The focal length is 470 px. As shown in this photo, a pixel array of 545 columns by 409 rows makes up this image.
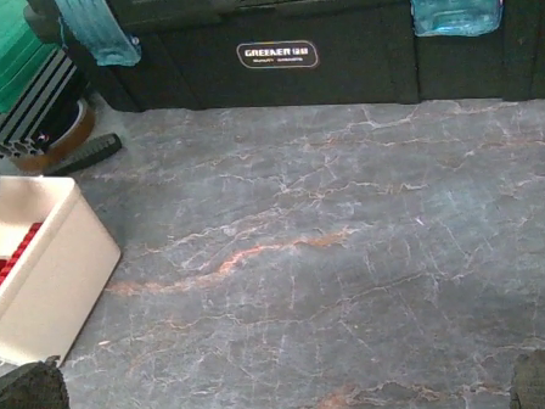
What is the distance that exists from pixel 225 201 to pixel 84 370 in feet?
0.468

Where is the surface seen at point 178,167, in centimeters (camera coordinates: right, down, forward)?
(-7.6, -3.0, 38.0)

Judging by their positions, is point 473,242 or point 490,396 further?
point 473,242

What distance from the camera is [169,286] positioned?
30.5 centimetres

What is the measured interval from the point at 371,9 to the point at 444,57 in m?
0.058

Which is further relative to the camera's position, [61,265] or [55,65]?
[55,65]

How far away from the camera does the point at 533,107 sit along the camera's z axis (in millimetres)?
304

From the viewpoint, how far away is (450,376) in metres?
0.219

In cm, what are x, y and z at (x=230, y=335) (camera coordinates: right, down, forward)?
(-2.4, 7.5, 26.9)

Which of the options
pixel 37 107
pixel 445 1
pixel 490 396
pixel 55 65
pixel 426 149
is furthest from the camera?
pixel 55 65

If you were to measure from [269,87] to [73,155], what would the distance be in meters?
0.187

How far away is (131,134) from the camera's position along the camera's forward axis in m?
0.430

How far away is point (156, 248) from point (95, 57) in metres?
0.167

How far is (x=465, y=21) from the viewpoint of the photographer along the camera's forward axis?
0.848ft

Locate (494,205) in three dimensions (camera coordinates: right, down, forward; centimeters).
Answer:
(12.7, 0.0, 26.9)

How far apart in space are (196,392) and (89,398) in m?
0.069

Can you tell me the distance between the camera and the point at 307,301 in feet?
0.878

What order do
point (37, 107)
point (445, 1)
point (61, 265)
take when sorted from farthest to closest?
point (37, 107)
point (61, 265)
point (445, 1)

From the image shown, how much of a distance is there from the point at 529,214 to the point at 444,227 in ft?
0.148

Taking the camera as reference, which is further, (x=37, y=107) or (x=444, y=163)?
(x=37, y=107)

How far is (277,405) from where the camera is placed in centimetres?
23.5

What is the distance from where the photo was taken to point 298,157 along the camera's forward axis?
344mm

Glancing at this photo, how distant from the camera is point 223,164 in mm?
365
